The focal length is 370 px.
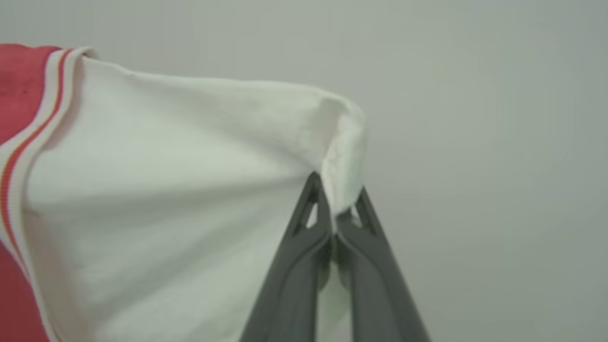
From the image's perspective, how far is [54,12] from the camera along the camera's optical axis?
1.222 feet

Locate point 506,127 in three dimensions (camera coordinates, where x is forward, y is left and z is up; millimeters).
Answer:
(351, -204, 44)

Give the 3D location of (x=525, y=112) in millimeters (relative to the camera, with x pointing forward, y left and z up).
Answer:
(348, -222, 59)

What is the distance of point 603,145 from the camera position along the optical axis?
342 mm

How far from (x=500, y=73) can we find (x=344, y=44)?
158mm

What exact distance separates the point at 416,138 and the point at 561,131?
0.15m

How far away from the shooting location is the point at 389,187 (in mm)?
351

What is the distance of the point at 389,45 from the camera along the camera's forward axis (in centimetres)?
35.5

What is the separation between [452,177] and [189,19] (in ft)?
0.99

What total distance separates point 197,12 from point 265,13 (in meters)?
0.07

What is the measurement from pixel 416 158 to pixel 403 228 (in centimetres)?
7.1

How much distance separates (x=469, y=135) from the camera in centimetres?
35.7

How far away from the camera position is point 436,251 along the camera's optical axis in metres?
0.36

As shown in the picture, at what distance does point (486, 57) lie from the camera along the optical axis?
34.4 cm

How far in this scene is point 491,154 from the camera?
35.3cm

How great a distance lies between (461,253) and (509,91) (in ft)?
0.56

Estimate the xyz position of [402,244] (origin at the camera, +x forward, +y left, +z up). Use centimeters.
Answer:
(36.5, -10.0, -7.4)

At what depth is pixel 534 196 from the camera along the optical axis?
341mm
